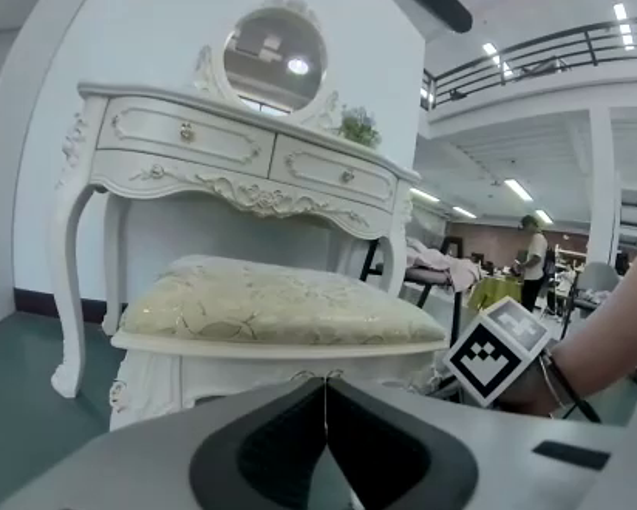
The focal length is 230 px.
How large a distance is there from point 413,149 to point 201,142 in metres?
1.220

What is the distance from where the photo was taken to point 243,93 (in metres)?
0.817

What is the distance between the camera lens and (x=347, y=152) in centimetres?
60.4

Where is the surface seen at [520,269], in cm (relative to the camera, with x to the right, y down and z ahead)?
(266.8, 16.4, 251.4)

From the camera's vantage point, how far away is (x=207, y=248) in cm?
87.7

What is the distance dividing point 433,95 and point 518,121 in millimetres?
1571

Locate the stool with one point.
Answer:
[280,305]

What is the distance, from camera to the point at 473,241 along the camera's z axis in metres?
6.215

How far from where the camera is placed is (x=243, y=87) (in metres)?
0.814

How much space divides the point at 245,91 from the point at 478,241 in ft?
23.908

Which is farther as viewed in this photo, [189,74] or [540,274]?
[540,274]

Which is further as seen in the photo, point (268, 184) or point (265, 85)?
point (265, 85)

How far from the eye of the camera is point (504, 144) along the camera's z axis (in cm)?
279.9

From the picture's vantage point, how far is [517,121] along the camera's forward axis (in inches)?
81.79

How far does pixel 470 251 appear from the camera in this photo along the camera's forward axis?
20.712 ft

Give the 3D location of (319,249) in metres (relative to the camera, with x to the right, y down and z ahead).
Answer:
(0.003, -0.026, 1.109)

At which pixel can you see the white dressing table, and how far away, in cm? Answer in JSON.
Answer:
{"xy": [235, 156], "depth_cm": 50.5}

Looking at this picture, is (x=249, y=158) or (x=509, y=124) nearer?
(x=249, y=158)

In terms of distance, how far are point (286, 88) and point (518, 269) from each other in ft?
11.034
